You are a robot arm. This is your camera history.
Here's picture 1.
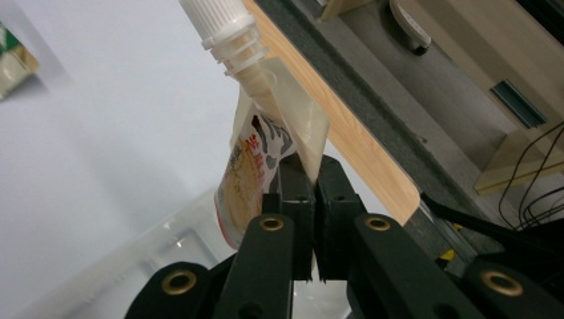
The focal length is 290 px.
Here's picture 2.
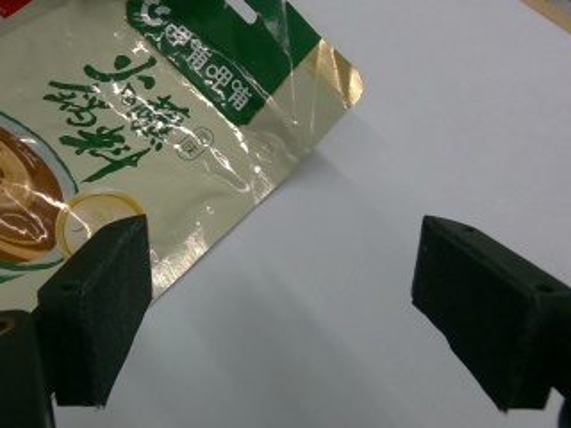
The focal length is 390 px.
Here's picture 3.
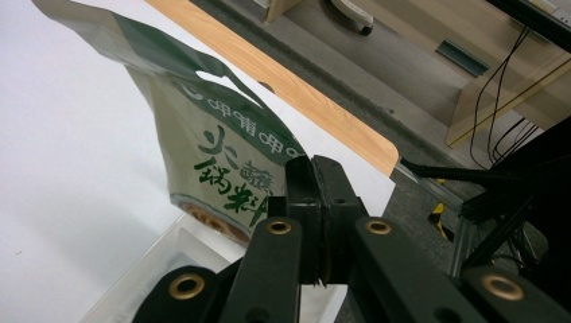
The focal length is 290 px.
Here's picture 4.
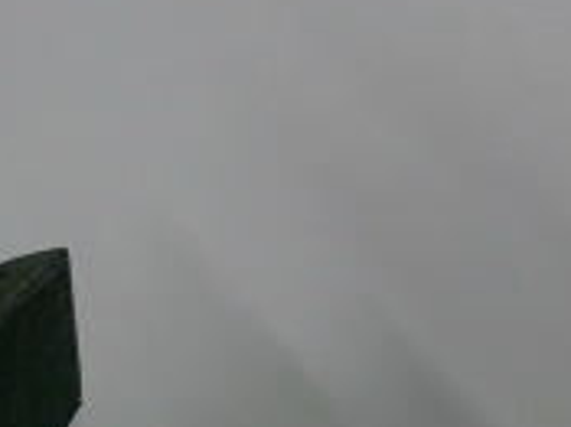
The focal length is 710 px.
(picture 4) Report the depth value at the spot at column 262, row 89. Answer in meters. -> 0.17 m
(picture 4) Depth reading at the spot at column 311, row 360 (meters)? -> 0.13 m
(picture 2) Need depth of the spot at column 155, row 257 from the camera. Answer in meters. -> 0.13 m
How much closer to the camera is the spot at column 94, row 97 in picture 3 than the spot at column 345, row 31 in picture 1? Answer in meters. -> 1.18 m
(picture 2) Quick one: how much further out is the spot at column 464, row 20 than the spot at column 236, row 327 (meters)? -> 0.15 m
